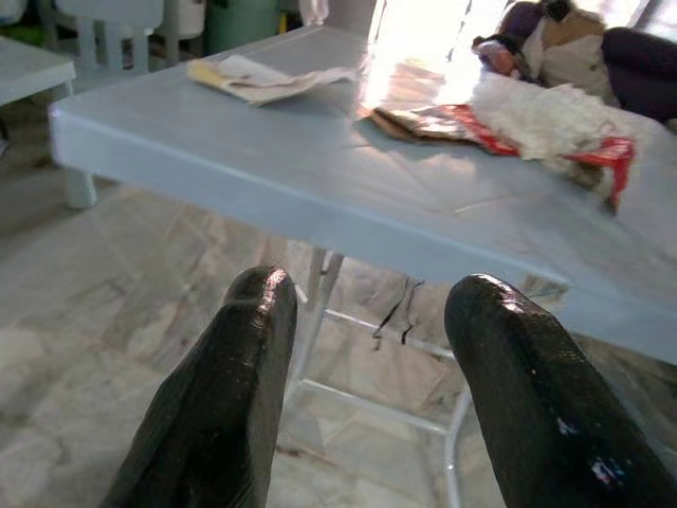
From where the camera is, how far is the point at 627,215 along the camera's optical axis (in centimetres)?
38.0

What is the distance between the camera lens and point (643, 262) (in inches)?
12.28

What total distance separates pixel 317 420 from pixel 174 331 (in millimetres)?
410

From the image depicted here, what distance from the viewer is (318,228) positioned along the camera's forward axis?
0.301 metres

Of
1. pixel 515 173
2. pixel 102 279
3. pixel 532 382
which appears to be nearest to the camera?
pixel 532 382

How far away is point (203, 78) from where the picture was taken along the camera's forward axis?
0.408 m

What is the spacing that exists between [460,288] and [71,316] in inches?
45.03

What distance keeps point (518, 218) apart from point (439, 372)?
89.8 cm

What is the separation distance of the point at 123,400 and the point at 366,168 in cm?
82.1

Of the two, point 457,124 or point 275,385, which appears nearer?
point 275,385

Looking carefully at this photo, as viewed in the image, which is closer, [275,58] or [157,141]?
[157,141]

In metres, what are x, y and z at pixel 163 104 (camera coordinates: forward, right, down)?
(0.352, -0.147, -0.121)

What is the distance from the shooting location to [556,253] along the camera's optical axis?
295 millimetres

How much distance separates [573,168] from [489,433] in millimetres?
428

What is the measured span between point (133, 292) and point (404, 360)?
2.400 ft

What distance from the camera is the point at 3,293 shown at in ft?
3.359

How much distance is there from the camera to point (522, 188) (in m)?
0.375

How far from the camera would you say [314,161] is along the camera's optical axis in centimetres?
32.9

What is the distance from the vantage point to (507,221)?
12.54 inches

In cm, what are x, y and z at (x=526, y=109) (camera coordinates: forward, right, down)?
(46.7, 20.0, -15.4)

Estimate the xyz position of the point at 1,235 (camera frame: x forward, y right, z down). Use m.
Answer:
(1.171, -0.933, -0.042)

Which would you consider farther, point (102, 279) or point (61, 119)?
point (102, 279)

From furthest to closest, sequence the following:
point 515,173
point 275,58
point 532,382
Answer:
point 275,58 → point 515,173 → point 532,382
